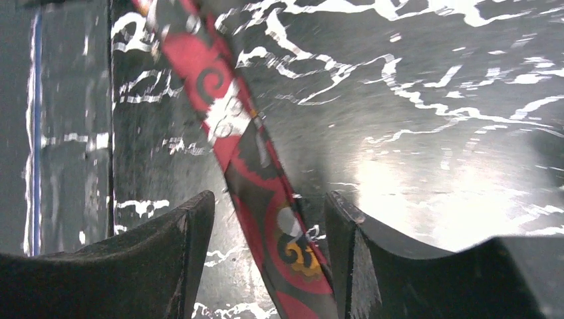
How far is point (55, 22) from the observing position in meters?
0.236

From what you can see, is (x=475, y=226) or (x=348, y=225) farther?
(x=475, y=226)

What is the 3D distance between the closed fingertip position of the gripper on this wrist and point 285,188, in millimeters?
41

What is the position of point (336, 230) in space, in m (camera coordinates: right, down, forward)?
(0.022, 0.028, 0.120)

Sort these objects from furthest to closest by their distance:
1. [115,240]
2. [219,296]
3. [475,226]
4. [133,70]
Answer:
[133,70]
[219,296]
[475,226]
[115,240]

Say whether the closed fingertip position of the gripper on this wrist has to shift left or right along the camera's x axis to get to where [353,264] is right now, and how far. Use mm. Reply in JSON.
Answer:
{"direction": "right", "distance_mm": 31}

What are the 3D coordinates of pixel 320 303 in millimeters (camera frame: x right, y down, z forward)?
(24, 88, 179)

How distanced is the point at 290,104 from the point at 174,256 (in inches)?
5.14

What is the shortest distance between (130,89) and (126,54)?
2.8 cm

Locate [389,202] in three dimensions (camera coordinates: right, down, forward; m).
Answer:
(0.068, 0.026, 0.184)

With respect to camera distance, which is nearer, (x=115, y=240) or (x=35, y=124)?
(x=115, y=240)

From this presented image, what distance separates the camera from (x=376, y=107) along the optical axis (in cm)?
18.9

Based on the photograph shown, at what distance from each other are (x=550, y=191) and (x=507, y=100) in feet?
0.195

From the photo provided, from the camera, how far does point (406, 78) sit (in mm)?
187

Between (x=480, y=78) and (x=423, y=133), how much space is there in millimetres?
49

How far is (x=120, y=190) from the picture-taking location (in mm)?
215

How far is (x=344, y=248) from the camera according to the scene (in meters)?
0.104

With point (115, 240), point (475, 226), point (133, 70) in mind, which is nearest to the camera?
point (115, 240)

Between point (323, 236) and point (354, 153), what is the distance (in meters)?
0.058

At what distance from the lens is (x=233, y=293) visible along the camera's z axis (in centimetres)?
19.6

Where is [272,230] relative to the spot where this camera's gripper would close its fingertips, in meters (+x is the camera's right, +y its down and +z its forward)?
(0.001, 0.025, 0.033)

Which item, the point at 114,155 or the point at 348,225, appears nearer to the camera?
the point at 348,225

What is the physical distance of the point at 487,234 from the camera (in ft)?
0.571

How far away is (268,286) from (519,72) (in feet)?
0.681

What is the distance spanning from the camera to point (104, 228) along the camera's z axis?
0.216m

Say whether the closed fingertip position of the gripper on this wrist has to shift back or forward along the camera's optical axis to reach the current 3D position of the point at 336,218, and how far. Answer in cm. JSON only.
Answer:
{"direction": "back", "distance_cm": 3.2}

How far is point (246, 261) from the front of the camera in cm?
19.6
